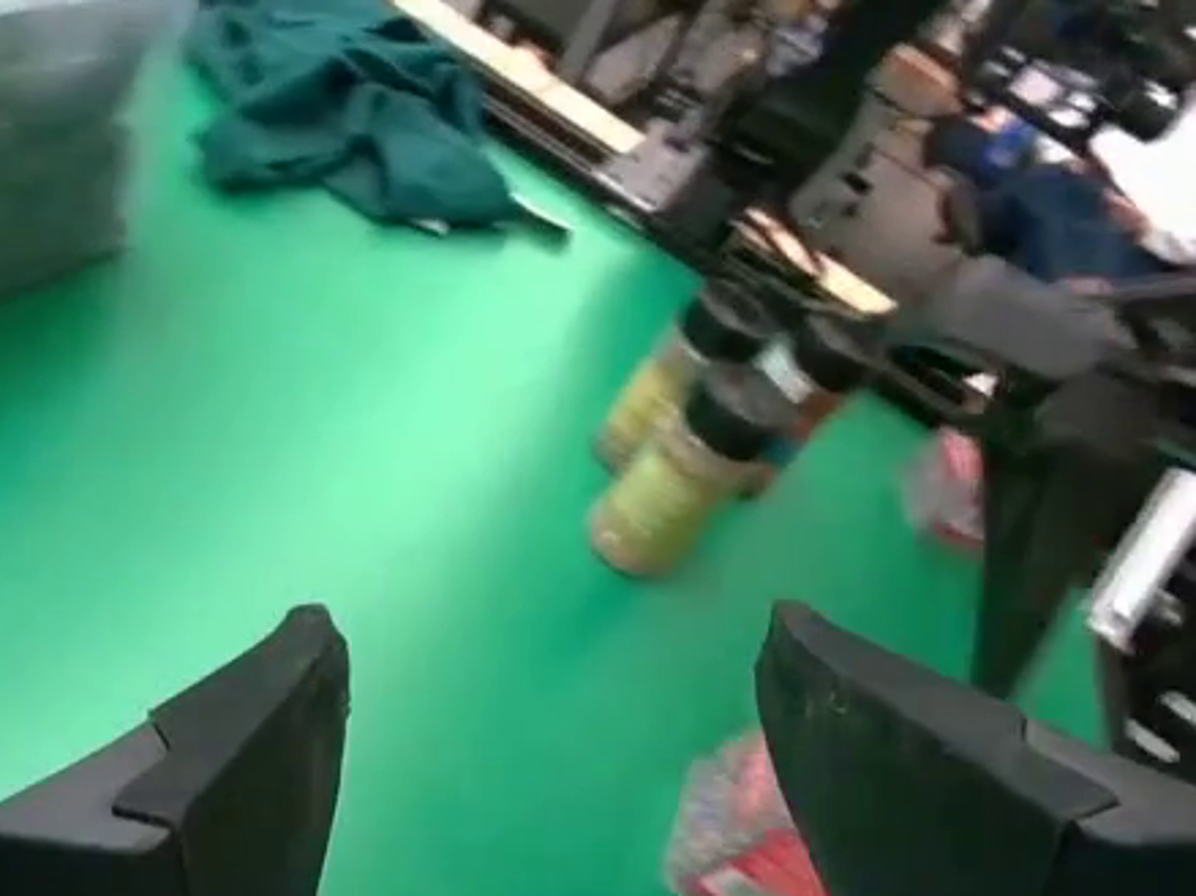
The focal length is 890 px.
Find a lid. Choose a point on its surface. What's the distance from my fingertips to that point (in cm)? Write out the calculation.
Where the fingertips would meet: pixel (550, 653), depth ~ 11.0 cm
Lid: pixel (742, 418), depth ~ 35.7 cm
Forward = object depth - fingertip depth = 35.7 - 11.0 = 24.7 cm
Right of the fingertips ~ 10.1 cm
Down from the fingertips ~ -5.2 cm
Straight-line distance = sqrt(forward**2 + right**2 + down**2) = sqrt(24.7**2 + 10.1**2 + (-5.2)**2) = 27.2 cm
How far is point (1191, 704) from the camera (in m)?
0.677
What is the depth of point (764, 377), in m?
0.381
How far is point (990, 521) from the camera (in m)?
0.226
